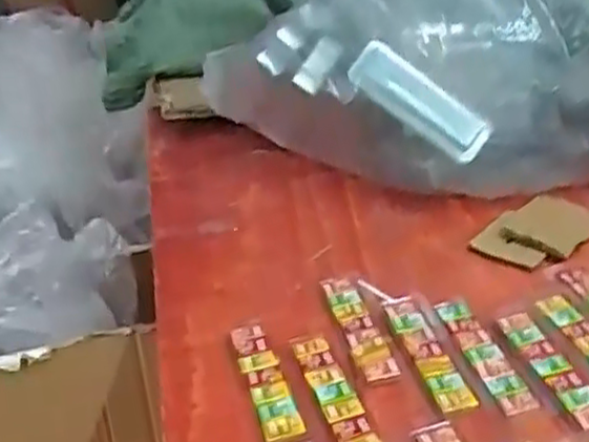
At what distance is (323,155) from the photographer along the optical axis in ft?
2.768

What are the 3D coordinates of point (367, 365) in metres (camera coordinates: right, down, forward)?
(0.051, 0.101, 0.549)

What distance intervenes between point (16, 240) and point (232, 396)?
665 millimetres

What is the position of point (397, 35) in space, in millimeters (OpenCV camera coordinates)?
(104, -189, 794)

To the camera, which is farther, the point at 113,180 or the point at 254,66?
the point at 113,180

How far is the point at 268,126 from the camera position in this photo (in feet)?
2.897

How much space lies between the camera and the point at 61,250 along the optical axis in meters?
1.062

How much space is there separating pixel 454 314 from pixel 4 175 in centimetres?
128.4

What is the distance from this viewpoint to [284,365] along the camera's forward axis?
56.1cm

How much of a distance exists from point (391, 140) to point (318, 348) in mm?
263

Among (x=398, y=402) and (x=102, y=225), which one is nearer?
(x=398, y=402)

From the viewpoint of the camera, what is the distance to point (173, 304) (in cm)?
66.1

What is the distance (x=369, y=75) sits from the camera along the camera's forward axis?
0.725m

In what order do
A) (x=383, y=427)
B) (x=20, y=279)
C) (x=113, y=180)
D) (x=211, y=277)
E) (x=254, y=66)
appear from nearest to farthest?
1. (x=383, y=427)
2. (x=211, y=277)
3. (x=254, y=66)
4. (x=20, y=279)
5. (x=113, y=180)

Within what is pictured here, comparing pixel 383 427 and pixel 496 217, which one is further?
pixel 496 217

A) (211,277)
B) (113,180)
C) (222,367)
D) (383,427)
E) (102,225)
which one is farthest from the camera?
(113,180)

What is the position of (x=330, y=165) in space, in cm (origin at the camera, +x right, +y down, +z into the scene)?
(3.8, -5.9, 83.9)

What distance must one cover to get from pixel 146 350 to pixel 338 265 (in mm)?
191

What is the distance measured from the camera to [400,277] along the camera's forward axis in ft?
2.301

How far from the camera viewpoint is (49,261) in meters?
1.060

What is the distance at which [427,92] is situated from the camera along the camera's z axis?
73.3 cm

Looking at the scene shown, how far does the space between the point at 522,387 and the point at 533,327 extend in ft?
0.215

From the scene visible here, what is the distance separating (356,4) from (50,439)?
53.8 centimetres
